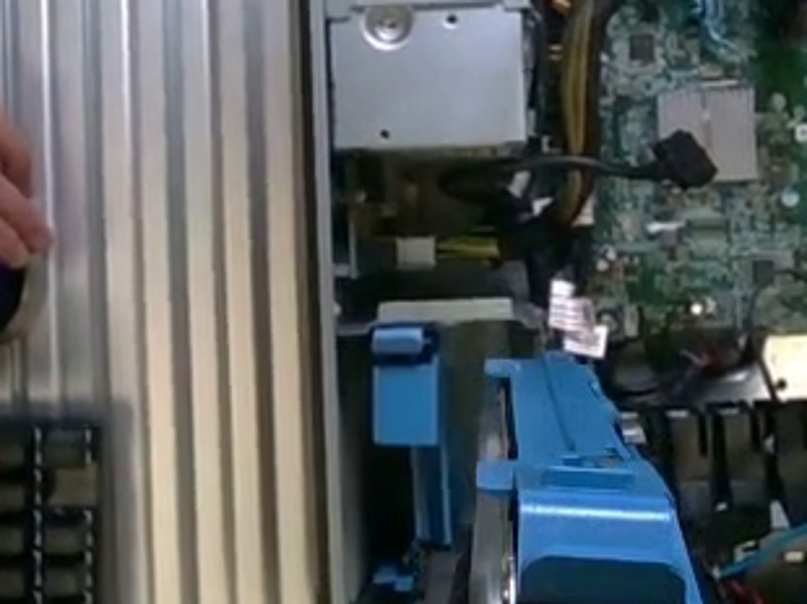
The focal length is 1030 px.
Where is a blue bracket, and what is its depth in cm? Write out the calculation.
Pixel: (410, 397)
Edge pixels: (376, 441), (446, 433)
Size in the image = √((446 − 376)² + (441 − 433)²) = 70 px
Actual size ≈ 2.3 cm
Distance = focal length × actual size / size in the image = 1030 × 2.3 / 70 = 33.8 cm
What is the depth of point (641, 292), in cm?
47.9
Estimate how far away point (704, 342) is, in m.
0.47
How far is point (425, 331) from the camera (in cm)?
34.7
